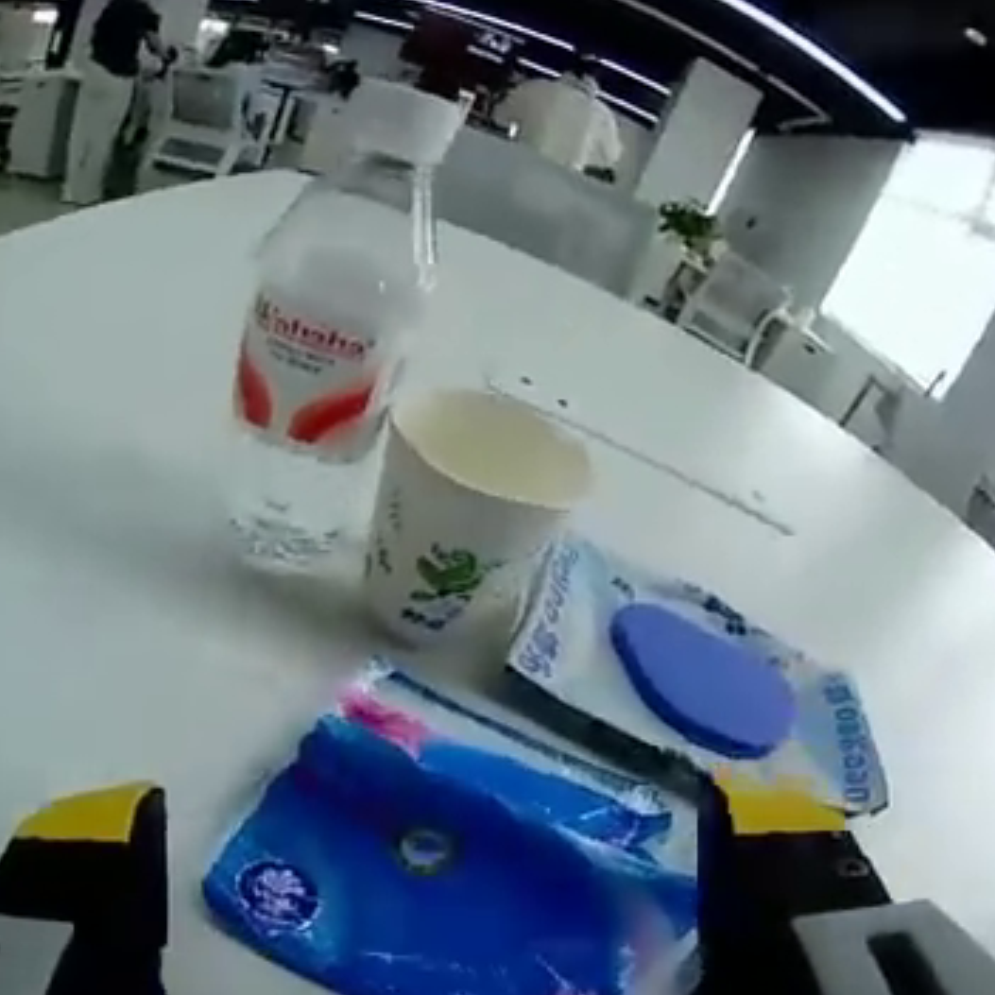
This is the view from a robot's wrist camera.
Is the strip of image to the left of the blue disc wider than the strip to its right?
yes

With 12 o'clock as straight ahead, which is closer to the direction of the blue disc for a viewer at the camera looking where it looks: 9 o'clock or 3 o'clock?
3 o'clock

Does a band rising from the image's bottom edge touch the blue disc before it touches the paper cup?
yes

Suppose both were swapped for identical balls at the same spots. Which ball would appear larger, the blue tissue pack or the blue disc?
the blue tissue pack

